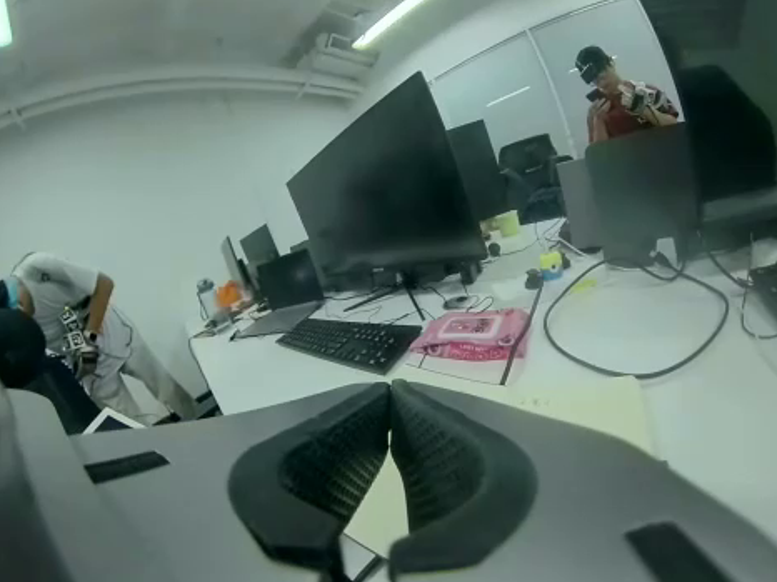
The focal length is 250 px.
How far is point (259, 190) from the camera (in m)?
2.758
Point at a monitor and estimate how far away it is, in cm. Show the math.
Location: (380, 199)
Edges: (353, 122), (408, 274)
Apparent size = sqrt((408 - 353)^2 + (274 - 122)^2) = 162 px
True size ≈ 38.7 cm
Depth = focal length * true size / apparent size = 250 * 38.7 / 162 = 59.7 cm
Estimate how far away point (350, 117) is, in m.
4.024
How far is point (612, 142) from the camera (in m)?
0.340
